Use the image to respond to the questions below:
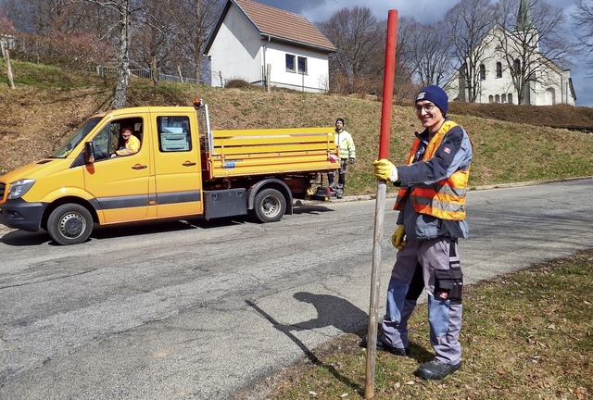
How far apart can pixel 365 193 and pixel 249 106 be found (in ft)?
27.4

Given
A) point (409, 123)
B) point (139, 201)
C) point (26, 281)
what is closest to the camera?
point (26, 281)

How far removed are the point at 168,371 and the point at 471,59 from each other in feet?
223

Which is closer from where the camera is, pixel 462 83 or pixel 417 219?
pixel 417 219

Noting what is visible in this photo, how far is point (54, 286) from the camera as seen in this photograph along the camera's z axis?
5.82 metres

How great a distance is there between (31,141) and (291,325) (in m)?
13.0

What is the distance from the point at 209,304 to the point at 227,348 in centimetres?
117

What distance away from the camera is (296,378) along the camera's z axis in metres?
3.45

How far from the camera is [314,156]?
1064 cm

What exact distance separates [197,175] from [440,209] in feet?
21.7

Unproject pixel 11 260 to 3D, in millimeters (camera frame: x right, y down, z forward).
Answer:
(-4260, 907, 7211)

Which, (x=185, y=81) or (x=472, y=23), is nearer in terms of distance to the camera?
(x=185, y=81)

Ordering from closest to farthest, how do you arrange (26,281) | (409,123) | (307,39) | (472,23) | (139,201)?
(26,281)
(139,201)
(409,123)
(307,39)
(472,23)

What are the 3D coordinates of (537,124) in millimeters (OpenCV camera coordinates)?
(16389, -5127, 32750)

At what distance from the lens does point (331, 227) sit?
31.2ft

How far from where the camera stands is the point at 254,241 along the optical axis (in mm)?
8281

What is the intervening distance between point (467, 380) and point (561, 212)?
900 cm

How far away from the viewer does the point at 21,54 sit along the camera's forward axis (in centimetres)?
2002

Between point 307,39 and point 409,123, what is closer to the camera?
point 409,123

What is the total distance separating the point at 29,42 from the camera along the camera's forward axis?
20.4m

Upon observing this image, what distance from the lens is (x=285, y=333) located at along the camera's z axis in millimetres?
4301

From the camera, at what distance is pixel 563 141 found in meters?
25.8

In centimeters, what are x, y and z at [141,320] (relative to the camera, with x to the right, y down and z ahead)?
(-150, 117, 467)
